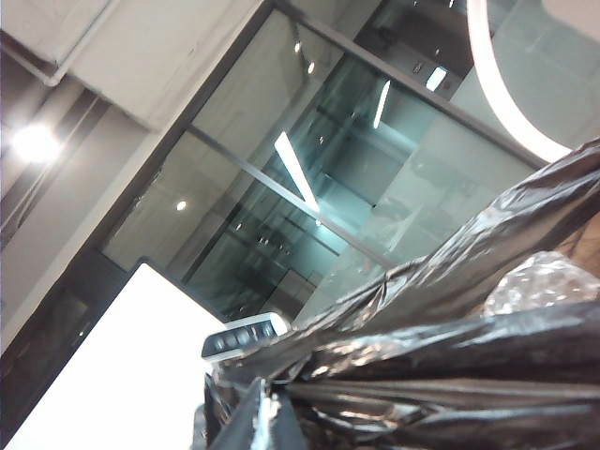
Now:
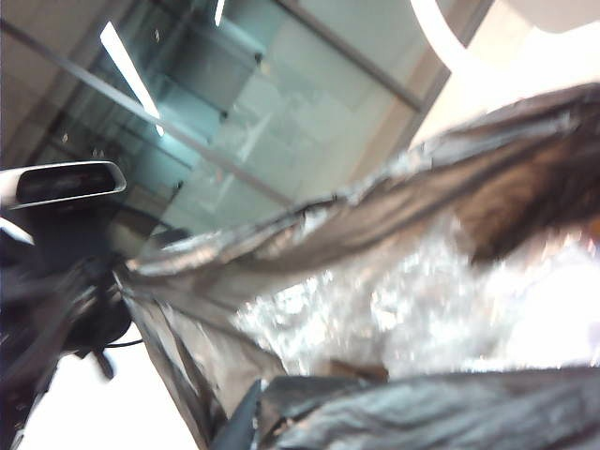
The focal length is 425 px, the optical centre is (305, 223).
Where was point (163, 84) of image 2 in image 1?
[323, 182]
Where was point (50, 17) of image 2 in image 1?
[239, 130]
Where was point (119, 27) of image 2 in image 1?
[290, 135]
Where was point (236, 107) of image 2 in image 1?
[387, 200]
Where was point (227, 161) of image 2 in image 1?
[375, 251]
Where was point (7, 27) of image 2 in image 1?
[207, 138]
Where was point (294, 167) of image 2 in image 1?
hidden
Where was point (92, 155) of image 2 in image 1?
[259, 242]
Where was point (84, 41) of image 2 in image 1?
[261, 147]
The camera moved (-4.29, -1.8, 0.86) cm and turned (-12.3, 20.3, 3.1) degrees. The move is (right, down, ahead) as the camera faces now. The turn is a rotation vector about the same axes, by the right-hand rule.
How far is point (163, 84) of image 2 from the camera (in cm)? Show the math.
In image 1: (323, 182)
Lens distortion: small
With the camera's turn undone = (323, 182) rotated by (12.3, -20.3, -3.1) degrees = (159, 84)
Disparity in x = 159 - 163 = -4 px, too small to triangulate
Depth ≈ 287.1 cm
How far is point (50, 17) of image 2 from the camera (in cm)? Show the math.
In image 1: (239, 130)
Lens distortion: small
With the camera's turn undone = (239, 130) rotated by (12.3, -20.3, -3.1) degrees = (45, 15)
Disparity in x = 45 - 50 = -5 px, too small to triangulate
Depth ≈ 260.6 cm
